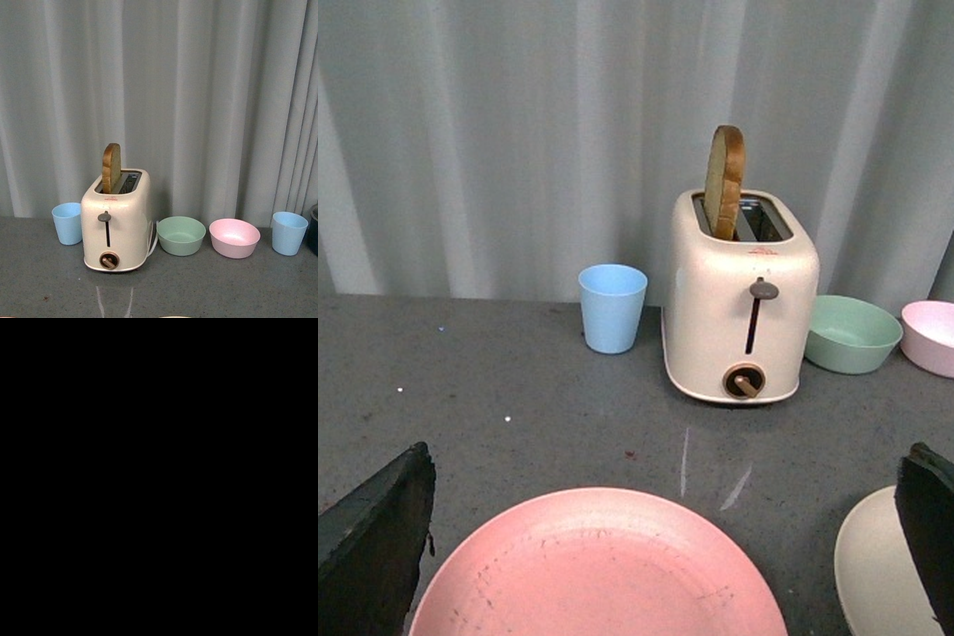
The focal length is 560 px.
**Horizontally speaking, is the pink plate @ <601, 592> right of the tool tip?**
No.

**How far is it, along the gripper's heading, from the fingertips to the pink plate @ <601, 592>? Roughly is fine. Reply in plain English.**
Roughly 17 cm.

